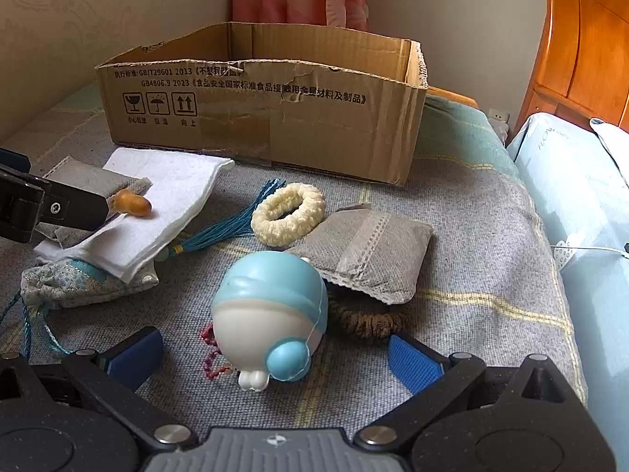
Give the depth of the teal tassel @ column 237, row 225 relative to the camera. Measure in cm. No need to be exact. It's 20 cm away.
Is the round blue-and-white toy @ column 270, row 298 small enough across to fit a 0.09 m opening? Yes
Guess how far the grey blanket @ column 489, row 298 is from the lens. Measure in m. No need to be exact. I'd estimate 0.16 m.
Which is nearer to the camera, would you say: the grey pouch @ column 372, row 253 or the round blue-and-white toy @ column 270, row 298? It looks like the round blue-and-white toy is nearer.
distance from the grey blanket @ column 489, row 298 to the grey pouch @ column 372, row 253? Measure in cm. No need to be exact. Approximately 7 cm.
